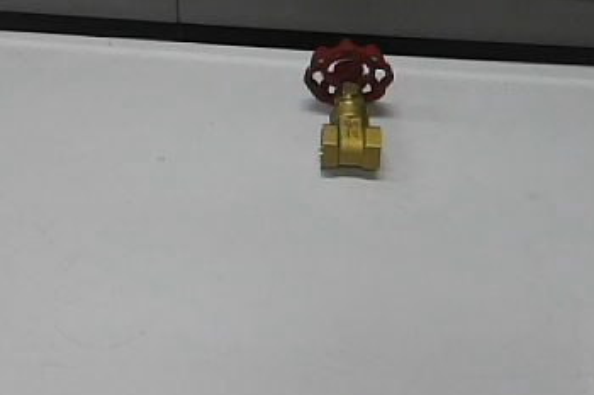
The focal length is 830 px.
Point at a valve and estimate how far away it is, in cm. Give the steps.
Pixel: (348, 75)
Endpoints: (342, 164), (351, 43)
Span in the image = sqrt((351 - 342)^2 + (164 - 43)^2) = 121 px
Real span ≈ 7.3 cm
Depth = focal length * real span / span in the image = 830 * 7.3 / 121 = 50.1 cm
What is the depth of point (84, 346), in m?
0.383
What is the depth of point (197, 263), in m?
0.422
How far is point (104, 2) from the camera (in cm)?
53.4
